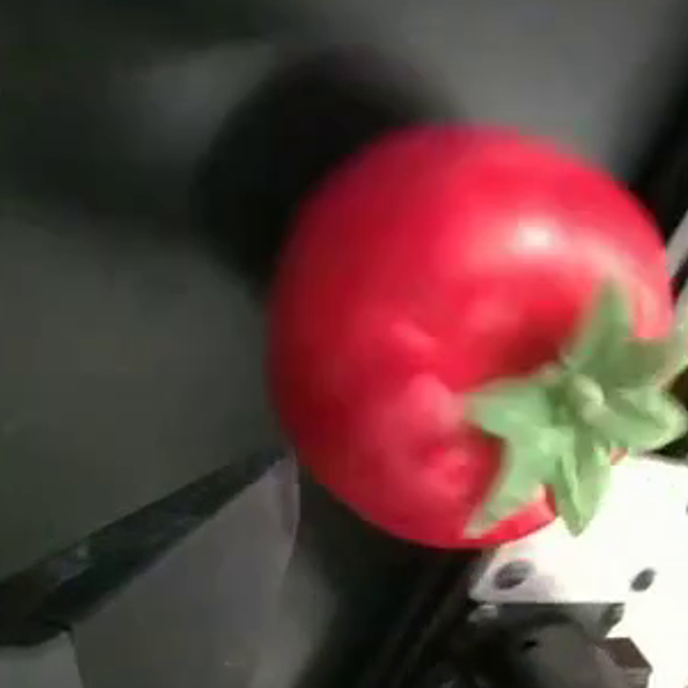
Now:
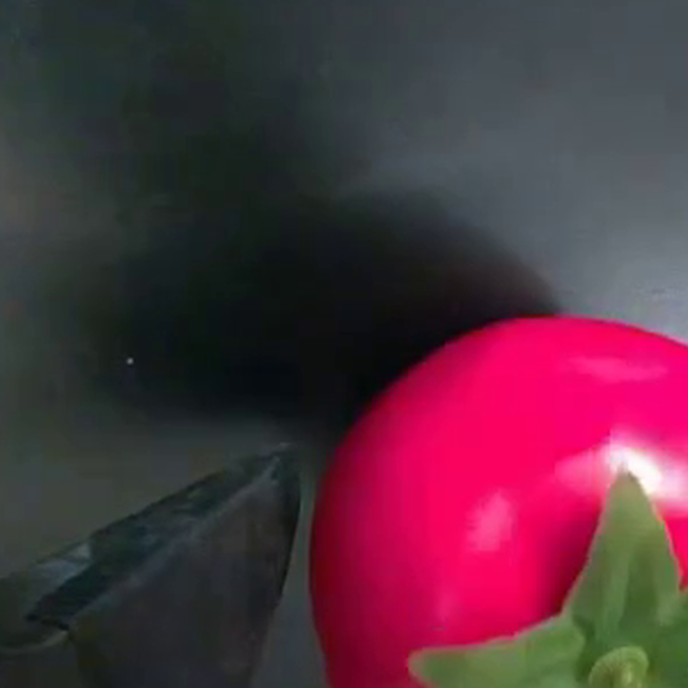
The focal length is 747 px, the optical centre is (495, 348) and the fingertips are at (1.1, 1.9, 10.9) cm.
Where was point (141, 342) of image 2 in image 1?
[6, 63]
